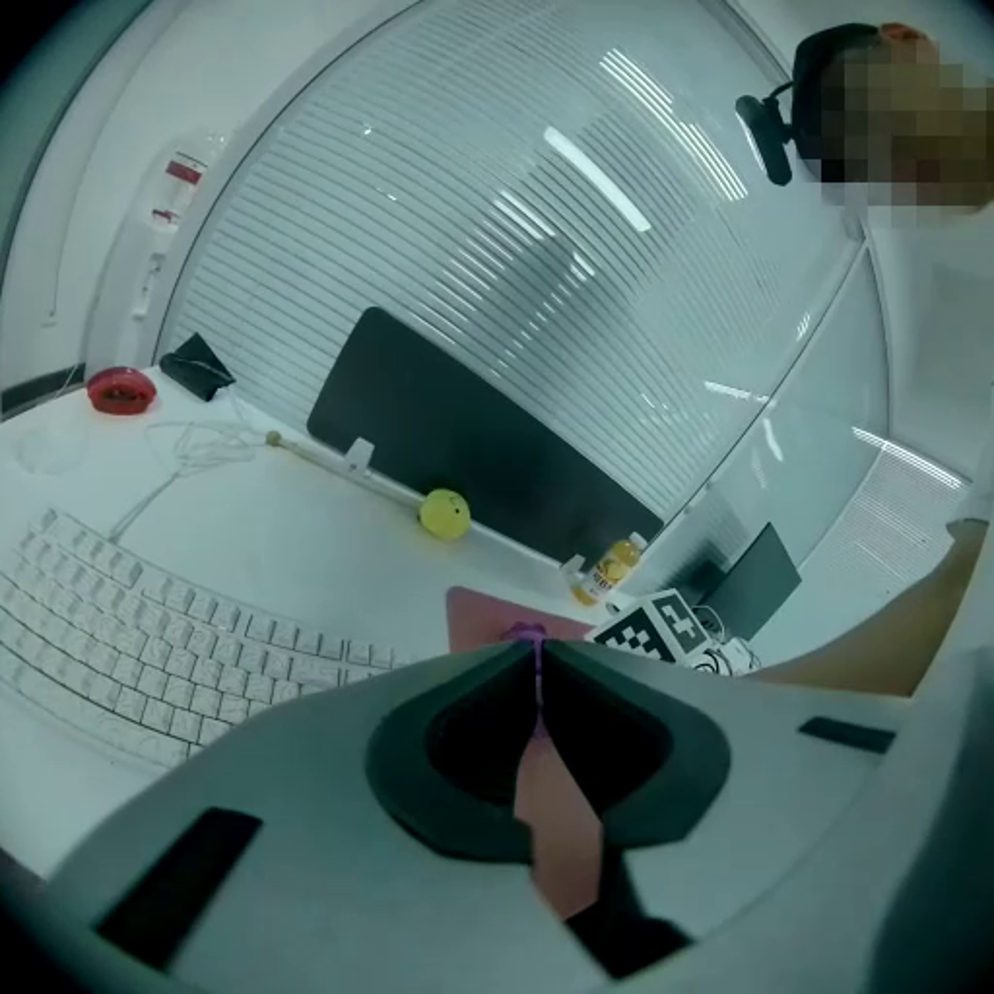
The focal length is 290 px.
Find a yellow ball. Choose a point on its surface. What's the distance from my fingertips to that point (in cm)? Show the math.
Where the fingertips would meet: pixel (559, 633), depth ~ 11.0 cm
Yellow ball: pixel (447, 513), depth ~ 45.4 cm
Ahead = object depth - fingertip depth = 45.4 - 11.0 = 34.4 cm
Right of the fingertips ~ -15.4 cm
Down from the fingertips ~ -3.0 cm
Total distance = sqrt(ahead**2 + right**2 + down**2) = sqrt(34.4**2 + (-15.4)**2 + (-3.0)**2) = 37.8 cm
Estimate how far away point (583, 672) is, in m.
0.08
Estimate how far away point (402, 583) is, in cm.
34.1
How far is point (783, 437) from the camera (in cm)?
79.2
